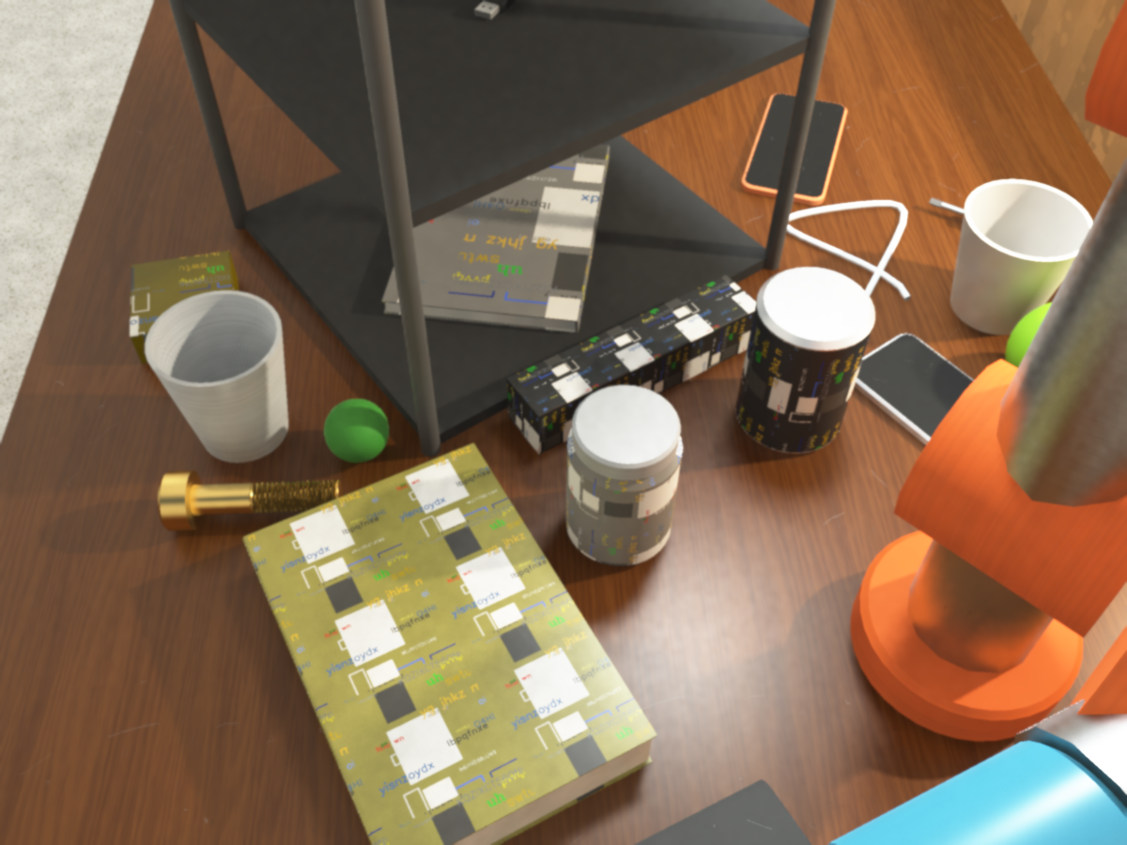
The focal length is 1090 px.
Q: closer to camera: the jar located at (622,474) or the cup located at (223,352)? Return JSON.
A: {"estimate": "jar"}
Q: what depth is the plug located at (492,7) at
Measure in m. Return JSON.
A: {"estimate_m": 0.720}
Q: how far is it the jar located at (622,474) to the cup located at (223,352)
Measure in m. Return JSON.
A: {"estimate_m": 0.304}
Q: So how far is the spot at pixel (1070,608) from the book located at (514,251)? Measure in m. Return JSON.
A: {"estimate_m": 0.487}
Q: Which is farther out, the book located at (514,251) or the spot at pixel (1014,829)? Return JSON.
A: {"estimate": "book located at (514,251)"}
